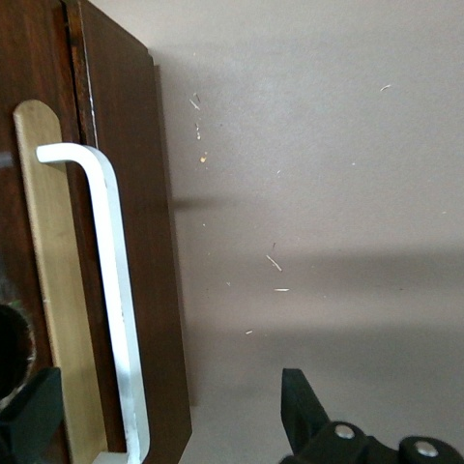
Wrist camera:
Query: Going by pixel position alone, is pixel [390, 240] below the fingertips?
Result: No
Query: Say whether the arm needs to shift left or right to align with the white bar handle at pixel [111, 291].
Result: Left
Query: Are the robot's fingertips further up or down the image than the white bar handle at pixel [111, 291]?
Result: Down
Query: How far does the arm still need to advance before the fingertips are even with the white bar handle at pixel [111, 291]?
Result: About 0.8 centimetres
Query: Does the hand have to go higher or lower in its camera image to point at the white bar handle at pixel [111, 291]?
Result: Up
